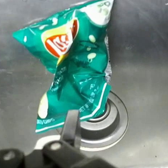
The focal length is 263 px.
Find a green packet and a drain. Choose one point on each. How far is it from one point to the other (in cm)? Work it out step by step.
Green packet: pixel (81, 59), depth ≈ 30.0 cm
Drain: pixel (110, 134), depth ≈ 41.8 cm
Gap in the image plane ≈ 11.3 cm
Depth gap = 41.8 − 30.0 = 11.8 cm
Total distance = √(gap in the image plane² + depth gap²) = √(11.3² + 11.8²) = 16.3 cm
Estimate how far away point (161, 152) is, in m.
0.41
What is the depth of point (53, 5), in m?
0.32
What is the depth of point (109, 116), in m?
0.41
